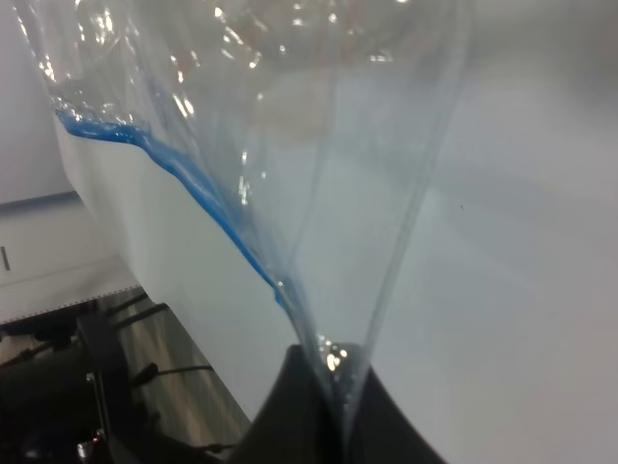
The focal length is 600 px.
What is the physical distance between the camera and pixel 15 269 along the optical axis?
4.180 feet

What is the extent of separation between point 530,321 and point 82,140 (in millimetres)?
574

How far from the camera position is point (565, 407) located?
6.51 inches

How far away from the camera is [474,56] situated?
0.532 feet

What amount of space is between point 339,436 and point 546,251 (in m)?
0.091

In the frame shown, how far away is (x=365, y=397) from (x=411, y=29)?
125mm

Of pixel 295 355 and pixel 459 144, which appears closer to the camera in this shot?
pixel 295 355

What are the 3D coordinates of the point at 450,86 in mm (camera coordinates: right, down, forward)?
(41, -42, 172)

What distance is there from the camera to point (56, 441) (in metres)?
0.572

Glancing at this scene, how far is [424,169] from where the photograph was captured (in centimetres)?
19.0

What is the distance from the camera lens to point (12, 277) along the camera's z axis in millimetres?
1283

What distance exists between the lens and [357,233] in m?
0.232

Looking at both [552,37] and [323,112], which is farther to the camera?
[323,112]

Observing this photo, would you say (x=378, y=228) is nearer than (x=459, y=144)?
No

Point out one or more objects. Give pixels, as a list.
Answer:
- strip (204, 197)

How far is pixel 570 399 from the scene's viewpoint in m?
0.163

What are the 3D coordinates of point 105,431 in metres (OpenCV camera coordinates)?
(-0.195, 0.191, 0.581)

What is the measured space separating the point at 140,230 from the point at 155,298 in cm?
6.4
